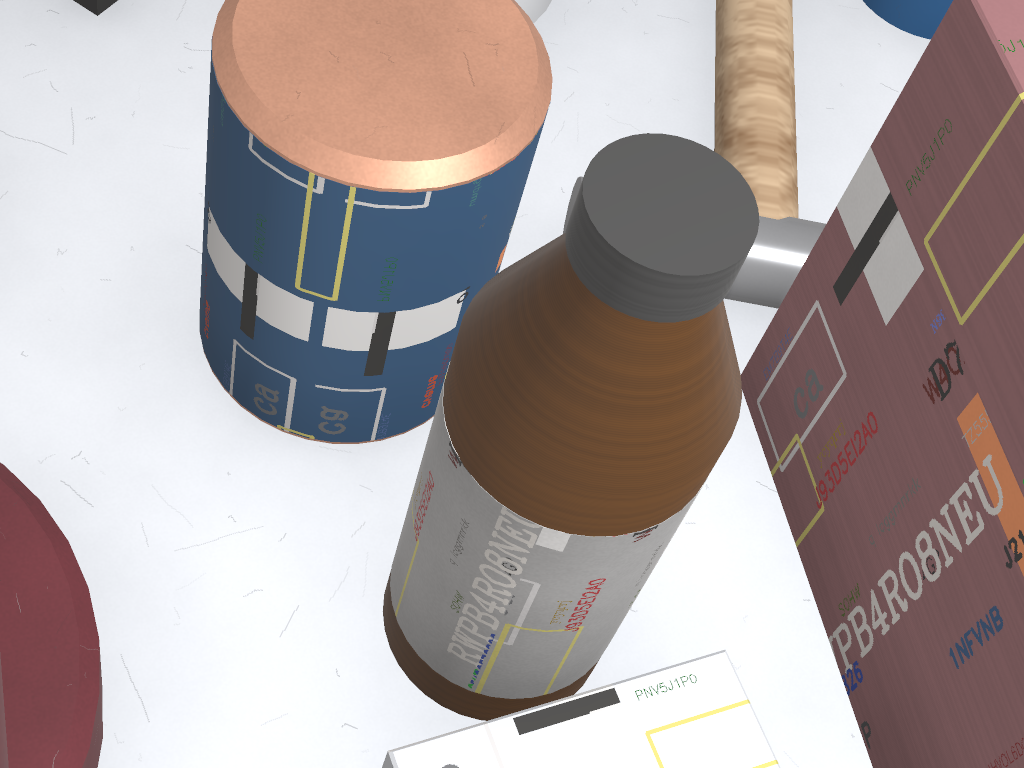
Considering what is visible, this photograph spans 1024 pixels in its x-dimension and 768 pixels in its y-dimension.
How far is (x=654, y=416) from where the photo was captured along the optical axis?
273 millimetres

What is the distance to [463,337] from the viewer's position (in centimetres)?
29.1

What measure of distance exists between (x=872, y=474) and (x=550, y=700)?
0.09 meters

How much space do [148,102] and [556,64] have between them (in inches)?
5.07

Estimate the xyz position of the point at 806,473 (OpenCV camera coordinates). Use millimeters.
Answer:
(77, 23, 406)

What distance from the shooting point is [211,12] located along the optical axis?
1.579 feet

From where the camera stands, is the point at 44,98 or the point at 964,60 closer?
the point at 964,60

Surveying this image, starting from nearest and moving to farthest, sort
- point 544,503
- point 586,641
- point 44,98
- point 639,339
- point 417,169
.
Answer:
1. point 639,339
2. point 544,503
3. point 417,169
4. point 586,641
5. point 44,98

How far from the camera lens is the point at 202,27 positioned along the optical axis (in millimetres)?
477

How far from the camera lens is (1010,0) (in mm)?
319

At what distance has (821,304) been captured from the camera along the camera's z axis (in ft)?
1.28

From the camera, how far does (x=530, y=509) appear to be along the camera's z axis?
0.953 ft

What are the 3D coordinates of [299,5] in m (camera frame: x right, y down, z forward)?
(-0.046, -0.081, 0.336)

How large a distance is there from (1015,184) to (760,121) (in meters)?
0.16

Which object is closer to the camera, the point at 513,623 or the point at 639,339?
the point at 639,339

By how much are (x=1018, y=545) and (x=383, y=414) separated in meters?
0.16

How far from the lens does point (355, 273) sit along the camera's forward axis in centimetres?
34.2

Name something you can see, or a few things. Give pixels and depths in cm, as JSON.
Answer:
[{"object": "bottle", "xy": [573, 432], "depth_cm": 27.5}]
